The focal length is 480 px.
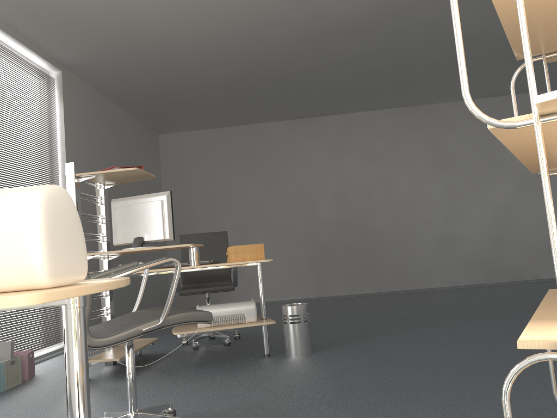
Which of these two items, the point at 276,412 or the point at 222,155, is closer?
the point at 276,412

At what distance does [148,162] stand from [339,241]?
130 inches

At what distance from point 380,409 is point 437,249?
583cm

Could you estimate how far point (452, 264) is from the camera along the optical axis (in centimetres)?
764

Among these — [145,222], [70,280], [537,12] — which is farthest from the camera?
[145,222]

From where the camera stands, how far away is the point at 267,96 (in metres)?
6.78

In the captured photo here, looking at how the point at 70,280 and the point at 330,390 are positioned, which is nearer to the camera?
the point at 70,280

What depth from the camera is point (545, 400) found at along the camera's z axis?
217 cm

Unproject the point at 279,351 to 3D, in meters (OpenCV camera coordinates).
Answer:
(0.01, 1.13, 3.82)

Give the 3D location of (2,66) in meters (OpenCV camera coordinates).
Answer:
(-2.47, -1.28, 4.32)

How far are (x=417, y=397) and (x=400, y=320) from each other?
8.35ft

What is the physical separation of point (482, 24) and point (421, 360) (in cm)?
377

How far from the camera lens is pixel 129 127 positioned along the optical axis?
275 inches

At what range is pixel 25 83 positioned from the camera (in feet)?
15.2

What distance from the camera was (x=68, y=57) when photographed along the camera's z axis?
5032mm

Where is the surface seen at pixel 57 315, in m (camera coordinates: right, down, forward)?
(-2.19, 1.06, 4.79)

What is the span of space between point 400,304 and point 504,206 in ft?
9.28

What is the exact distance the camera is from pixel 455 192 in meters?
7.73

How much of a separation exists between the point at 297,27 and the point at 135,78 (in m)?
2.11

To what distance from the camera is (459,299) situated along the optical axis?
20.0 feet

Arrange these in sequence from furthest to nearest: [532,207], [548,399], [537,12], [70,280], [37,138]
[532,207] > [37,138] > [548,399] > [537,12] > [70,280]

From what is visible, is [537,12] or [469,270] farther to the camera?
[469,270]

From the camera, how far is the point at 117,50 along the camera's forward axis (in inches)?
195
